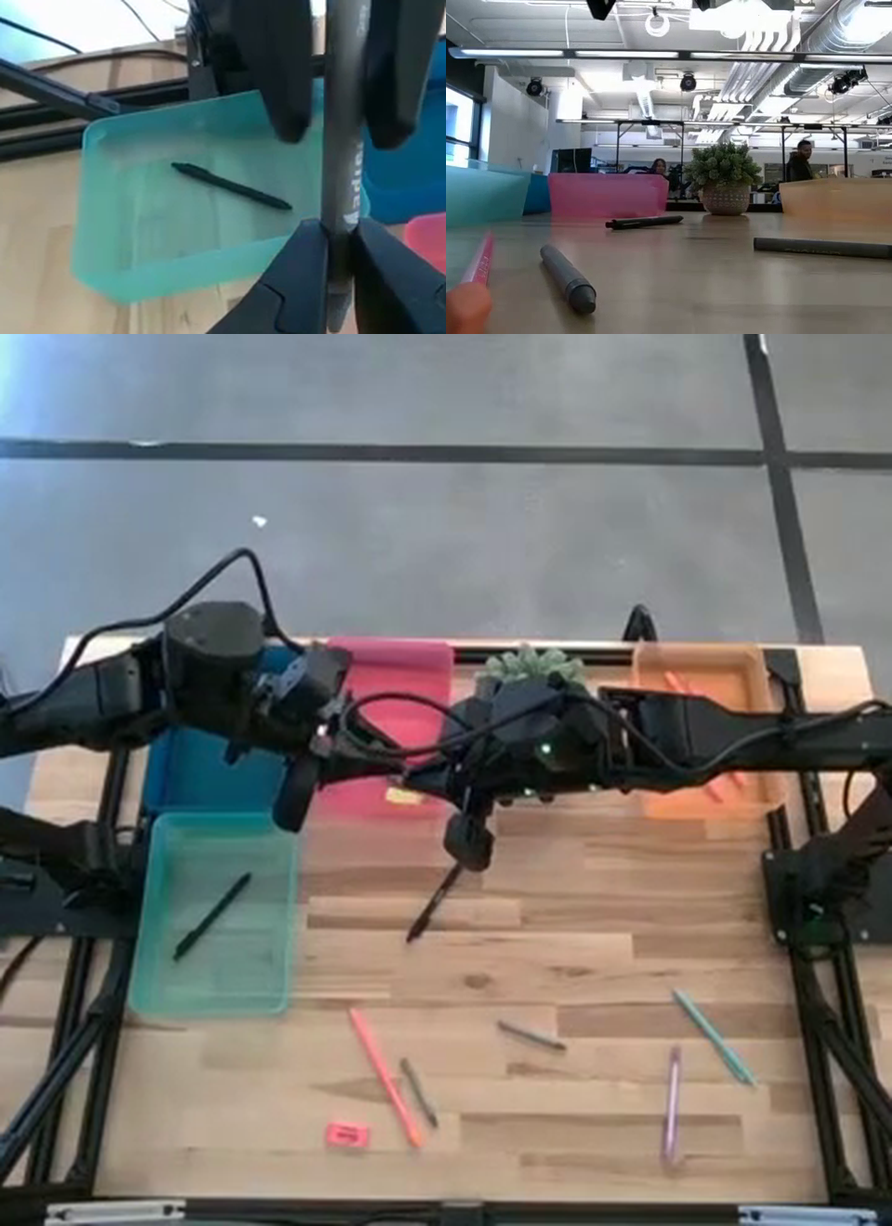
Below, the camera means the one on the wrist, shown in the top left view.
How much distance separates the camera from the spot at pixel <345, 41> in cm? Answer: 8.4
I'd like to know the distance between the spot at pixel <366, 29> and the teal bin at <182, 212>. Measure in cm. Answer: 44.8
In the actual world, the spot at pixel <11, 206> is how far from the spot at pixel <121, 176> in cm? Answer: 12.2
